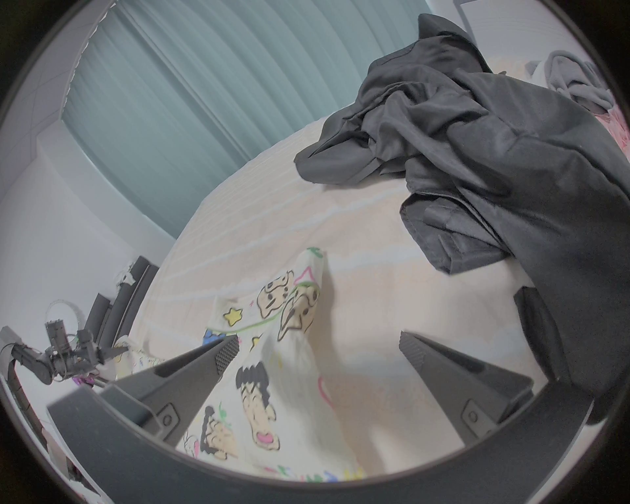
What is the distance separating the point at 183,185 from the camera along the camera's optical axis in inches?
53.56

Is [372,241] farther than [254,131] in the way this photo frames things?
No

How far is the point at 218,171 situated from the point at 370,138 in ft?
5.125

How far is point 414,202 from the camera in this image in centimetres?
13.2

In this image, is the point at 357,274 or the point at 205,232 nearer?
the point at 357,274

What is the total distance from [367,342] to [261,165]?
2.436 ft

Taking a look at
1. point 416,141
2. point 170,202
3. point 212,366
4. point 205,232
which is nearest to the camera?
point 212,366

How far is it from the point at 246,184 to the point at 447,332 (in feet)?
2.141

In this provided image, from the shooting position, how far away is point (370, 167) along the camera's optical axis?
0.165 meters

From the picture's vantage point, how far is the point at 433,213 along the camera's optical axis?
110 mm

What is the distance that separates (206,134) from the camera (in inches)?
39.96

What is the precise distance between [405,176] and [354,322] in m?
0.156

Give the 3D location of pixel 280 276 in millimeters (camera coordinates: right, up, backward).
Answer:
(-33, -24, -163)

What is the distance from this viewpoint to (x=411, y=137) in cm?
10.4

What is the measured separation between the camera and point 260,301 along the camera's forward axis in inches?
6.31

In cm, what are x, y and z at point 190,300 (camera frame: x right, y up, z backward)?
(-22.7, -8.8, -26.1)

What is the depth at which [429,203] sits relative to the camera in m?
0.120

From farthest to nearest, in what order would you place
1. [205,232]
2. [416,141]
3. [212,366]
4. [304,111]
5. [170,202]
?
[170,202] > [304,111] > [205,232] > [416,141] > [212,366]

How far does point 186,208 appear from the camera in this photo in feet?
5.220

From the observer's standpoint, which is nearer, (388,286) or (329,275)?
(388,286)

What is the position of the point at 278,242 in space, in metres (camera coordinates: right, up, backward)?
(-0.046, 0.012, -0.214)

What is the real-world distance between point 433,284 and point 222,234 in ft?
1.302

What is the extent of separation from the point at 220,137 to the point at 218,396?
1.523 m
